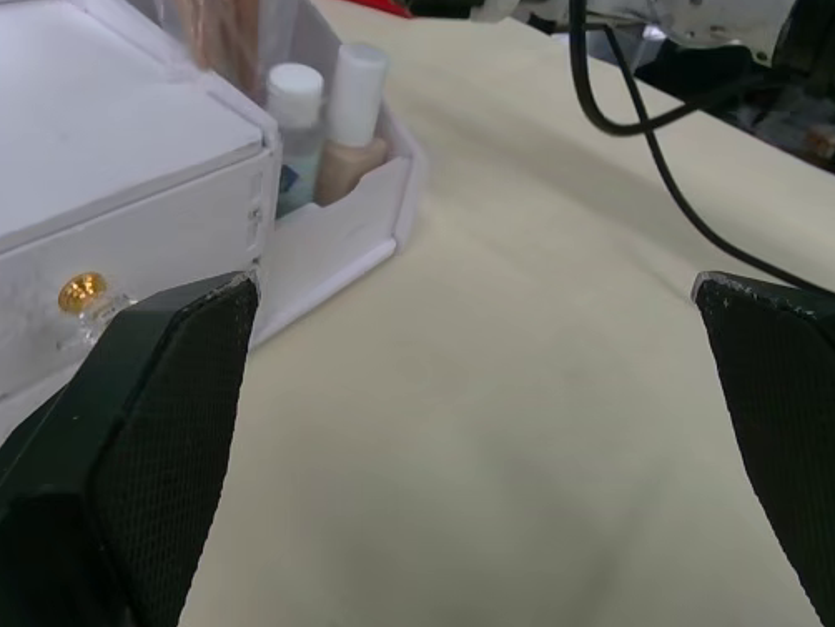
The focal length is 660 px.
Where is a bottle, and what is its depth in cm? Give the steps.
Location: (356, 152)
Edges: (348, 194), (371, 48)
Apparent span = sqrt((371 - 348)^2 + (194 - 48)^2) = 148 px
Real span ≈ 7.0 cm
Distance from the camera = focal length * real span / apparent span = 660 * 7.0 / 148 = 31.2 cm
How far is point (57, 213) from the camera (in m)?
0.18
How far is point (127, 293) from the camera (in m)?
0.21
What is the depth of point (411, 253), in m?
0.39
